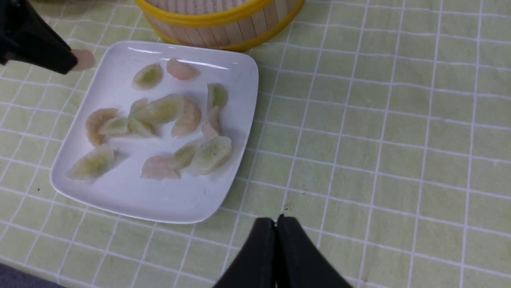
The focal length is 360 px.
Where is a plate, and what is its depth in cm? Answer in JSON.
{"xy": [181, 201], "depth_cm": 42.9}
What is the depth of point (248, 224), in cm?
41.0
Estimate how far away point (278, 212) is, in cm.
41.0
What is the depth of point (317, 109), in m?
0.456
